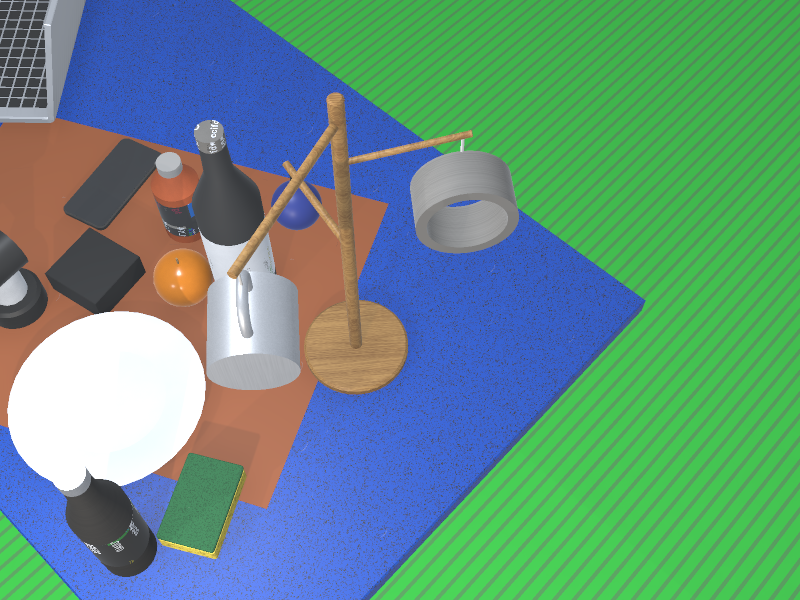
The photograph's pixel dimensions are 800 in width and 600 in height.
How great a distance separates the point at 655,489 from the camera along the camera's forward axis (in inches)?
76.65

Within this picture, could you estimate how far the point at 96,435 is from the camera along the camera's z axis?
45.58 inches

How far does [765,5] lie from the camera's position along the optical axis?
261.9 cm

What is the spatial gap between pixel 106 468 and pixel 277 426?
0.197m

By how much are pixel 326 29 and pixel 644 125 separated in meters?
0.844

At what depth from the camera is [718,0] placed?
262.8cm

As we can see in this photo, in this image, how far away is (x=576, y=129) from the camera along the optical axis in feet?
7.897

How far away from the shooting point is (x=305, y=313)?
49.00 inches

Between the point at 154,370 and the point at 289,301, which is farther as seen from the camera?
the point at 154,370

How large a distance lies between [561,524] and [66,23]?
4.067ft

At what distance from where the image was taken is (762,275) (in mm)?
2196

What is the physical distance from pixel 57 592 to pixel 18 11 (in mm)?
1037

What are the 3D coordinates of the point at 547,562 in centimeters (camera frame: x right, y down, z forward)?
(27.7, 49.3, 187.5)

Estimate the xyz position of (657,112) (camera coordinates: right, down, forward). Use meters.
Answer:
(0.628, -0.457, 2.434)

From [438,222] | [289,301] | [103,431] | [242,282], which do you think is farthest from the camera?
[103,431]

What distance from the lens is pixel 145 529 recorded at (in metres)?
1.046

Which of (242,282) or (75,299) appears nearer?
(242,282)

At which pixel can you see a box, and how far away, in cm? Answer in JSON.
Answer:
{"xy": [95, 272], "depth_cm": 123.0}
